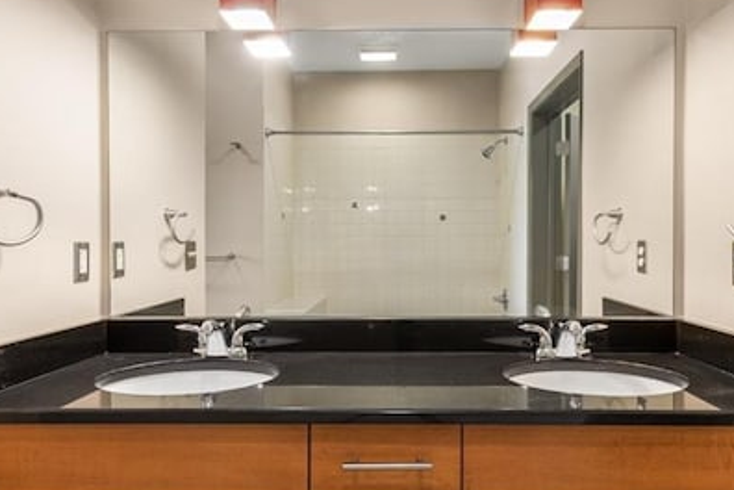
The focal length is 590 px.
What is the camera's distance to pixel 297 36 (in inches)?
68.5

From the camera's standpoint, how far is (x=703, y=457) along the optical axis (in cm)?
113

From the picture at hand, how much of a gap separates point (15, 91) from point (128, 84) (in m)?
0.43

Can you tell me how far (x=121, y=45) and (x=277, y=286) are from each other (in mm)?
846

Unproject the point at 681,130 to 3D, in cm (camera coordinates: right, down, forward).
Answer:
(90, -33, 167)

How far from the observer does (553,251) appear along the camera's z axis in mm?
1750

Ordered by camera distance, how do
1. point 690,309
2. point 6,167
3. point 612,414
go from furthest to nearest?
point 690,309
point 6,167
point 612,414

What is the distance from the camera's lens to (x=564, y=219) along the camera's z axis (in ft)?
5.74

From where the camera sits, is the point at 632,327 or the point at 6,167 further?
the point at 632,327

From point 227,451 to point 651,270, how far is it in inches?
50.0

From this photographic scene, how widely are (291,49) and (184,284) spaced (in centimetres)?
77

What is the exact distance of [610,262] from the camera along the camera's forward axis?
68.1 inches

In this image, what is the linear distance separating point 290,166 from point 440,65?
529 mm

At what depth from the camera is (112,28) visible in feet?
5.83

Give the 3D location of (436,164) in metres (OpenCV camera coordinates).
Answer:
(0.21, -0.24, 1.75)

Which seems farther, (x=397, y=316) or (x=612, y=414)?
(x=397, y=316)

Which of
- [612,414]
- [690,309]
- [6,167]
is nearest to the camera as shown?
[612,414]

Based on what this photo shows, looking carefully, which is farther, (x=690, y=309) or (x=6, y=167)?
(x=690, y=309)

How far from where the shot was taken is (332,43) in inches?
68.3

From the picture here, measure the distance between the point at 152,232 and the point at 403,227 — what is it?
755 millimetres

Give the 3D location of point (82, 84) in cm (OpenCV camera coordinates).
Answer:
(-79, -44, 168)

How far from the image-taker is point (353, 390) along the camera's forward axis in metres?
1.31

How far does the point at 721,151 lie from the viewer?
4.83 ft
